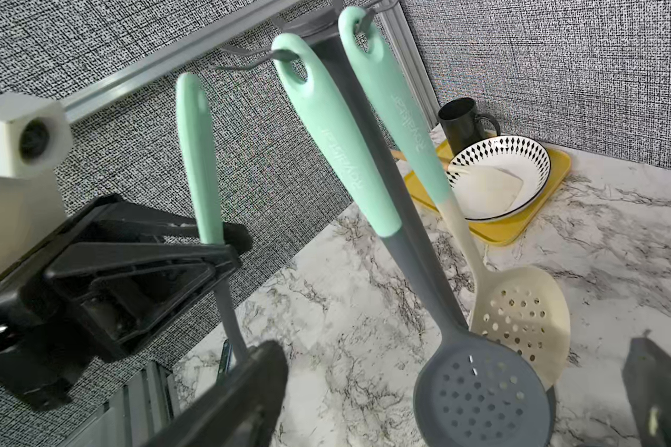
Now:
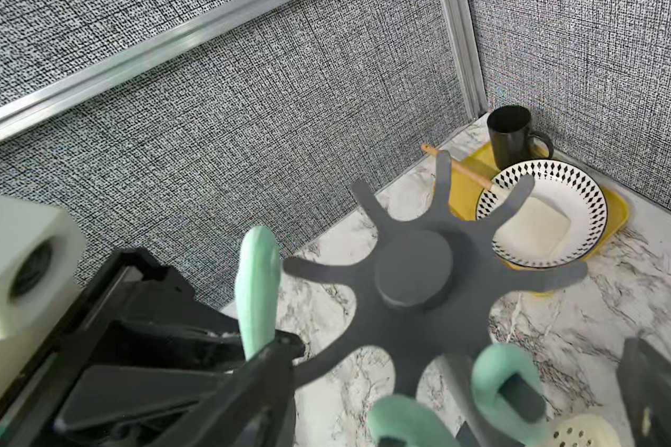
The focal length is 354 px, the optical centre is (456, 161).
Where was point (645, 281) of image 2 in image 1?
[592, 210]
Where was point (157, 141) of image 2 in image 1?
[127, 171]
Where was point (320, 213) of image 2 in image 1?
[295, 236]
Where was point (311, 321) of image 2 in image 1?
[291, 325]
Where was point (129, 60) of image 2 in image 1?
[99, 92]
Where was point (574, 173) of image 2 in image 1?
[520, 141]
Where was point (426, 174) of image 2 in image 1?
hidden
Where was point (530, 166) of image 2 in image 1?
[481, 146]
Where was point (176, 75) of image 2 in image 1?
[144, 107]
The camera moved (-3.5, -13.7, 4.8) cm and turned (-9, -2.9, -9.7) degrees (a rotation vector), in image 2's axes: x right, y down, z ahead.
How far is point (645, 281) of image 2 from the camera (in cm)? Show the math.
In image 1: (592, 210)
Lens distortion: small, but non-square pixels can throw off triangulation
Depth ≈ 50.8 cm
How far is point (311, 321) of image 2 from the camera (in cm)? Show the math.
In image 1: (291, 325)
Lens distortion: small, but non-square pixels can throw off triangulation
Depth ≈ 58.8 cm
